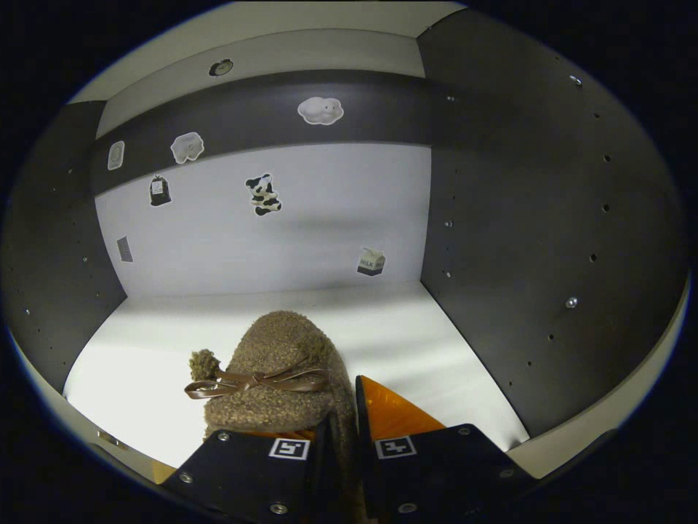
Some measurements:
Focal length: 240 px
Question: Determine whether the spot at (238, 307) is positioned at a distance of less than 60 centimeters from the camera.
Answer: Yes.

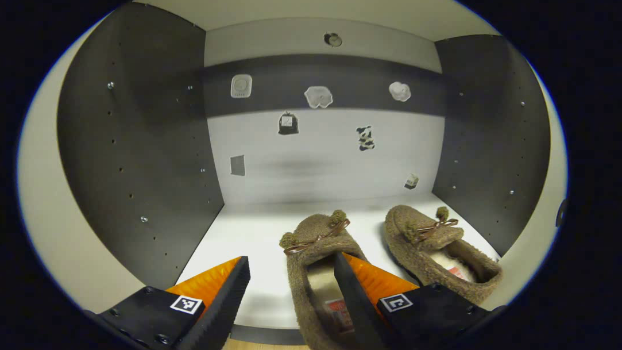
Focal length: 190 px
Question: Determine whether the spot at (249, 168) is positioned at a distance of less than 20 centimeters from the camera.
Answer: No.

